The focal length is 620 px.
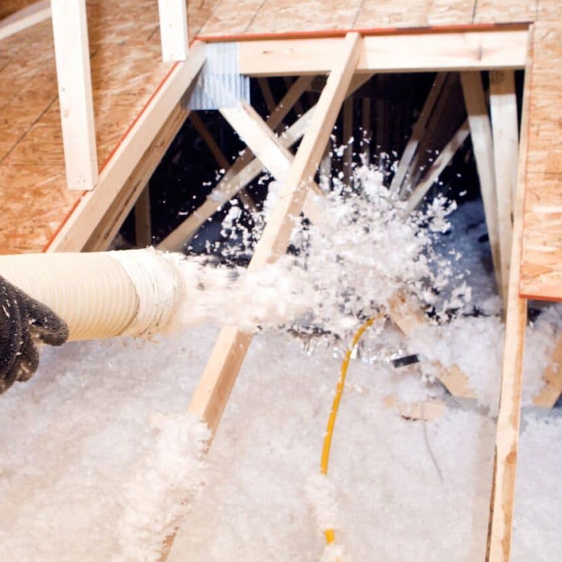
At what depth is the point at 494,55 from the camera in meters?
2.23

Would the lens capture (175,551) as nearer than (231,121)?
Yes

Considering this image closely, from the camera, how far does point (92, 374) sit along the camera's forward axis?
2.75m

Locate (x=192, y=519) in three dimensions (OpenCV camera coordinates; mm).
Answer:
(-302, 819, 2112)

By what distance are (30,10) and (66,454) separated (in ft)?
6.65

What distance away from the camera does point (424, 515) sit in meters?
2.25

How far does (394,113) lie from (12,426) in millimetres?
4522

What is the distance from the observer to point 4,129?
2239 millimetres

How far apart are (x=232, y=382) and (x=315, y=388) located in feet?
4.99

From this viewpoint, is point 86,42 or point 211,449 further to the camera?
point 211,449

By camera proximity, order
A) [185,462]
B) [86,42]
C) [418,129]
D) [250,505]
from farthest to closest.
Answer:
[418,129] → [250,505] → [86,42] → [185,462]

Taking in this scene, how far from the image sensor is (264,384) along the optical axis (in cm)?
283

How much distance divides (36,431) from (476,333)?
79.9 inches

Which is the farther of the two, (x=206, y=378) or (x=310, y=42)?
(x=310, y=42)

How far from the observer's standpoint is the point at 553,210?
1628 mm

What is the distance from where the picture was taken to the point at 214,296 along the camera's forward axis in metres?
1.36

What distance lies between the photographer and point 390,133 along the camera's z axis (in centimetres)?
585

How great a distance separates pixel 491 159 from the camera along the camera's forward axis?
8.86 feet

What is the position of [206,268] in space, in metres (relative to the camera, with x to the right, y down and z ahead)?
(-0.17, -0.03, 1.43)

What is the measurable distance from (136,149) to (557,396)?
1.92m

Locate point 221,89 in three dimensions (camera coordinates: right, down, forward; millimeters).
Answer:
(-238, -766, 2471)

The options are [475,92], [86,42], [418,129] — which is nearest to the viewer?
[86,42]

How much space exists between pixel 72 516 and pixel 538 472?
1753mm
